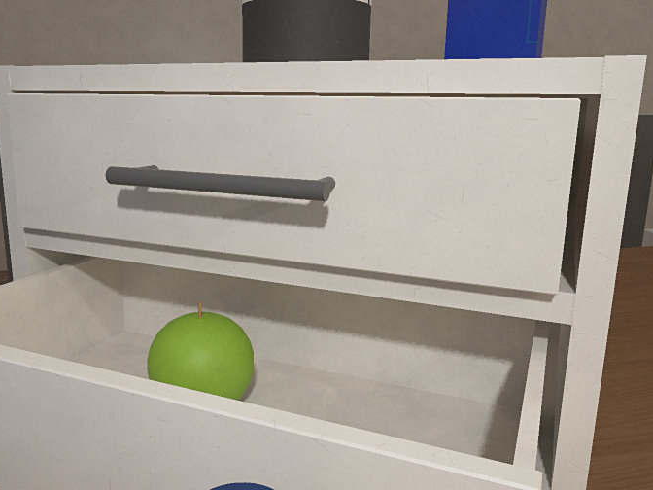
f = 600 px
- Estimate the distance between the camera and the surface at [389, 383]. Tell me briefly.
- 47.4 cm.
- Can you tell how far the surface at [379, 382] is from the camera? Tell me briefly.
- Around 47.5 cm.
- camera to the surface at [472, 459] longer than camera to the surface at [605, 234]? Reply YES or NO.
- NO
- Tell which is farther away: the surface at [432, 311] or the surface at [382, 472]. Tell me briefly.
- The surface at [432, 311].
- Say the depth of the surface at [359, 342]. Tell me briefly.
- About 47.6 cm from the camera.
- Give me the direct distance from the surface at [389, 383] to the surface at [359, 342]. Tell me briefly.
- My estimate is 3.9 cm.
